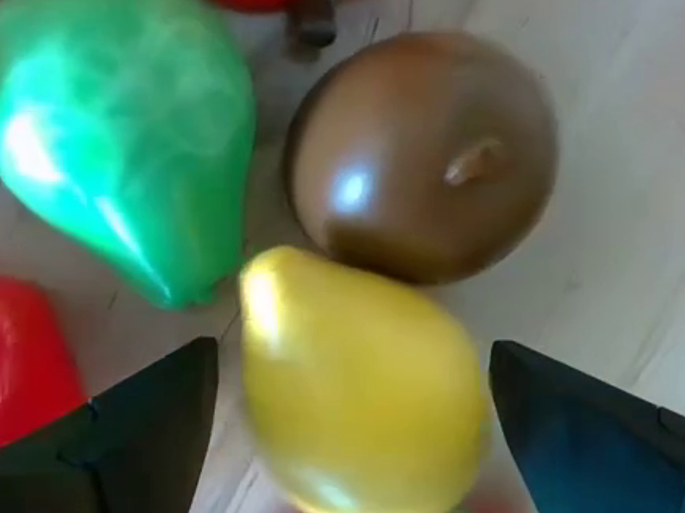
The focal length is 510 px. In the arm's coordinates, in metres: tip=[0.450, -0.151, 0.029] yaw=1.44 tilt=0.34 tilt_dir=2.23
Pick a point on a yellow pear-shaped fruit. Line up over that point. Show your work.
Yellow pear-shaped fruit: pixel (359, 387)
Spot straight below the gripper: (353, 370)
Gap right in the picture ≈ -0.009 m
Gap up in the picture ≈ 0.006 m (measured parallel to the ground, though from here the point appears below the landing spot)
Picture right, in the arm's axes = (cos(yaw), sin(yaw)) = (cos(1.44), sin(1.44)) = (0.130, 0.991)
Picture up, in the arm's axes = (-sin(yaw), cos(yaw)) = (-0.991, 0.130)
Move = gap right × picture right + gap up × picture up = -0.009 × (0.130, 0.991) + 0.006 × (-0.991, 0.130) = (-0.007, -0.008) m
New position = tip + move = (0.450, -0.151) + (-0.007, -0.008) = (0.443, -0.159) m
Length of the move = √((-0.007)² + (-0.008)²) = 0.011 m
Already lined up (within 0.02 m)? 0.011 < 0.02, so yes
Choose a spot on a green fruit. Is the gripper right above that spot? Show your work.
Green fruit: pixel (122, 134)
Spot straight below the gripper: (353, 370)
Gap right in the picture ≈ -0.043 m
Gap up in the picture ≈ 0.045 m
Picture right, in the arm's axes = (cos(yaw), sin(yaw)) = (cos(1.44), sin(1.44)) = (0.130, 0.991)
Picture up, in the arm's axes = (-sin(yaw), cos(yaw)) = (-0.991, 0.130)
Move = gap right × picture right + gap up × picture up = -0.043 × (0.130, 0.991) + 0.045 × (-0.991, 0.130) = (-0.050, -0.037) m
New position = tip + move = (0.450, -0.151) + (-0.050, -0.037) = (0.400, -0.188) m
Length of the move = √((-0.050)² + (-0.037)²) = 0.062 m
Lined up (within 0.02 m)? 0.062 ≥ 0.02, so no
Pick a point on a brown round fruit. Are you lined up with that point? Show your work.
Brown round fruit: pixel (423, 150)
Spot straight below the gripper: (353, 370)
Gap right in the picture ≈ 0.000 m
Gap up in the picture ≈ 0.041 m
Picture right, in the arm's axes = (cos(yaw), sin(yaw)) = (cos(1.44), sin(1.44)) = (0.130, 0.991)
Picture up, in the arm's axes = (-sin(yaw), cos(yaw)) = (-0.991, 0.130)
Move = gap right × picture right + gap up × picture up = 0.000 × (0.130, 0.991) + 0.041 × (-0.991, 0.130) = (-0.041, 0.005) m
New position = tip + move = (0.450, -0.151) + (-0.041, 0.005) = (0.409, -0.146) m
Length of the move = √((-0.041)² + 0.005²) = 0.041 m
Lined up (within 0.02 m)? 0.041 ≥ 0.02, so no
